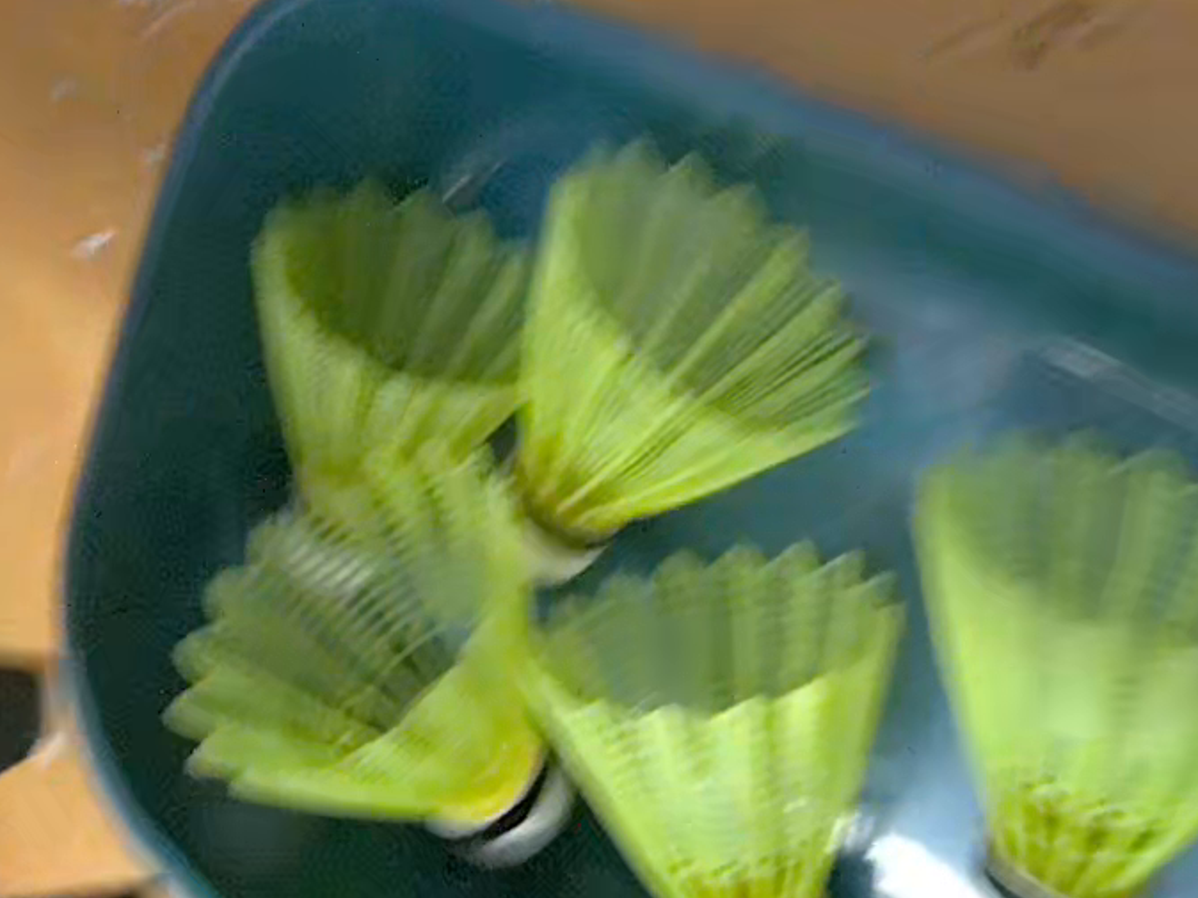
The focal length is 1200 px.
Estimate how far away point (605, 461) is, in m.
0.209
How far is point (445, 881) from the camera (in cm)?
24.2
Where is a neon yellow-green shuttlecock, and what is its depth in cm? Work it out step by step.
Location: (695, 356)
Endpoints: (581, 165), (721, 488)
Apparent span = √((721 − 581)² + (488 − 165)²) = 352 px
True span ≈ 5.8 cm
Distance from the camera = focal length × true span / apparent span = 1200 × 5.8 / 352 = 19.8 cm
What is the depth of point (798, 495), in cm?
23.0
